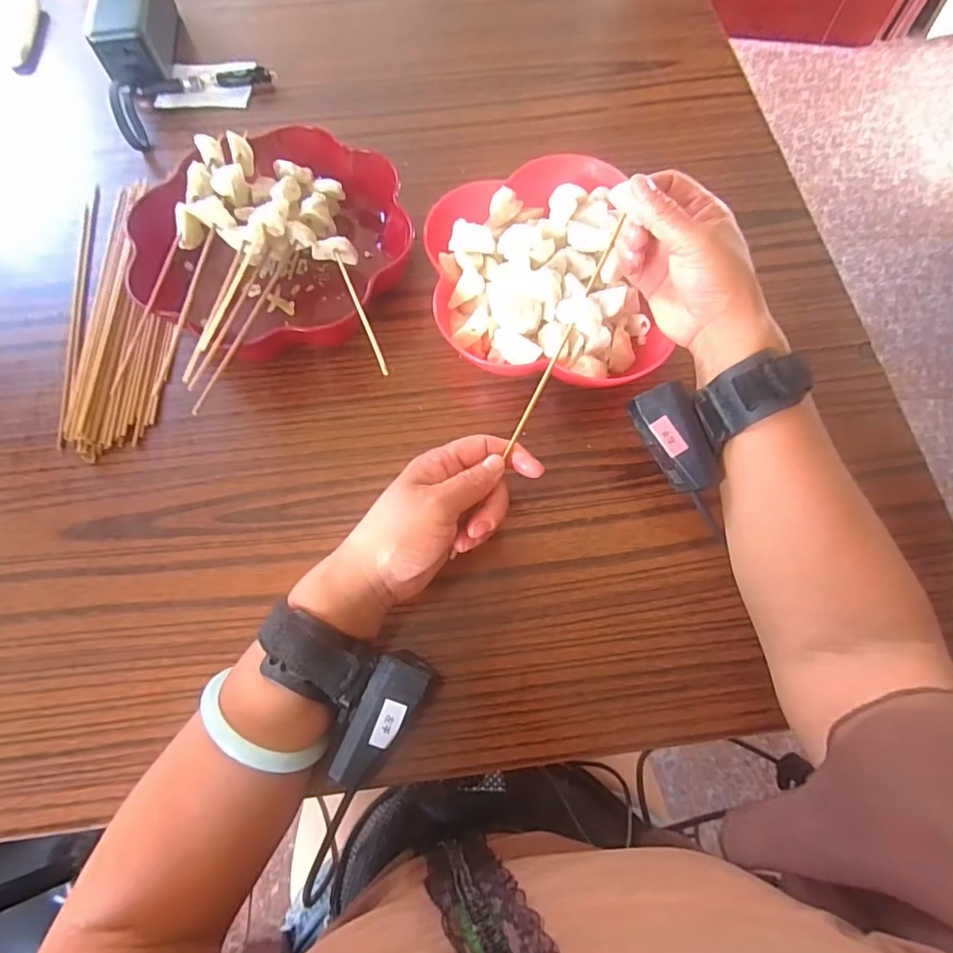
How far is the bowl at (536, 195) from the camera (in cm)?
40.7
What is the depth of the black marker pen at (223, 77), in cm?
52.2
